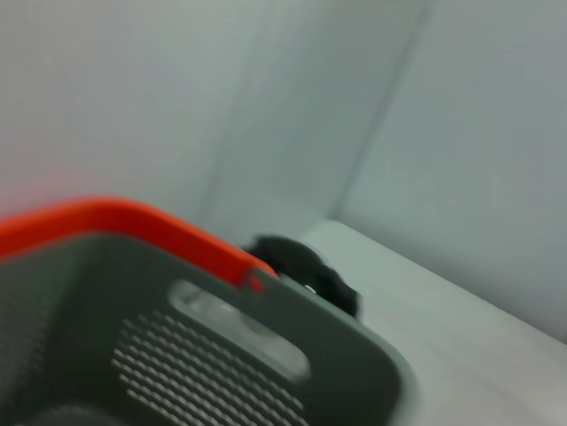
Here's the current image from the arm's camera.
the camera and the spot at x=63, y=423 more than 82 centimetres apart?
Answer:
no
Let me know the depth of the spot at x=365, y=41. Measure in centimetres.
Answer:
71.3 centimetres
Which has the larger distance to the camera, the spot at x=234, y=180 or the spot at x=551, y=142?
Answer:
the spot at x=551, y=142
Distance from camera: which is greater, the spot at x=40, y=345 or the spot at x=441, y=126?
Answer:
the spot at x=441, y=126
